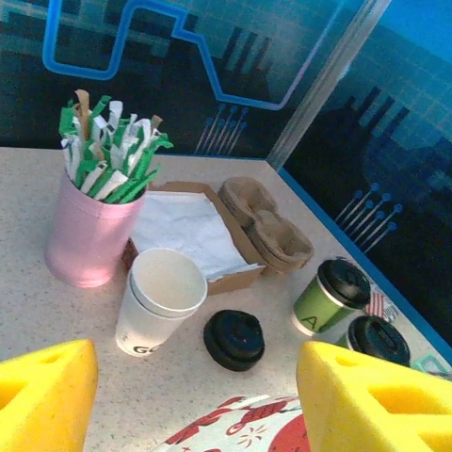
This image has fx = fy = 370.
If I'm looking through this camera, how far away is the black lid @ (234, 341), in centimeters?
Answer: About 49.8 centimeters
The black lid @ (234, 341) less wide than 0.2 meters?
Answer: Yes
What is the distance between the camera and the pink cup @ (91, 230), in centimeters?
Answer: About 43.3 centimeters
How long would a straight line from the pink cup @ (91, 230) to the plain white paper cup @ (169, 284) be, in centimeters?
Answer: About 11.5 centimeters
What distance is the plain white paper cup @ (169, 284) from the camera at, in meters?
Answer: About 0.455 meters
